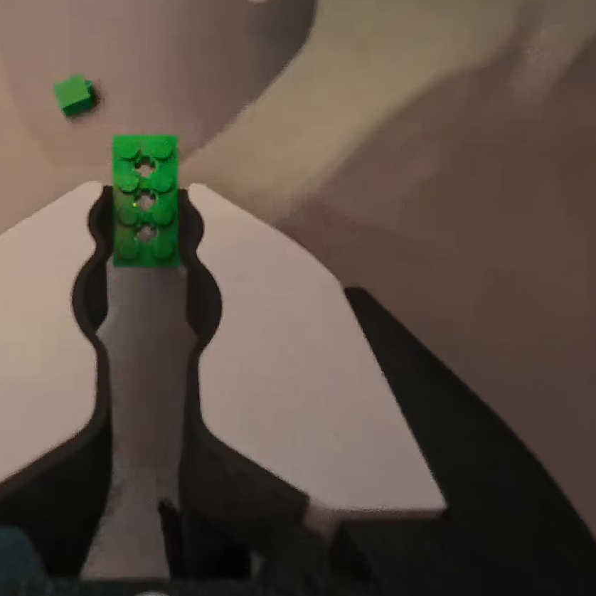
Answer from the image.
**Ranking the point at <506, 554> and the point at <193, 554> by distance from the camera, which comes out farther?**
Of the point at <506, 554> and the point at <193, 554>, the more remote from the camera is the point at <193, 554>.

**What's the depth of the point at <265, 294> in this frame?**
The point at <265, 294> is at a depth of 9.6 cm.

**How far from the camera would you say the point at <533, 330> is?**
Looking through the camera, the point at <533, 330> is about 19.5 cm away.

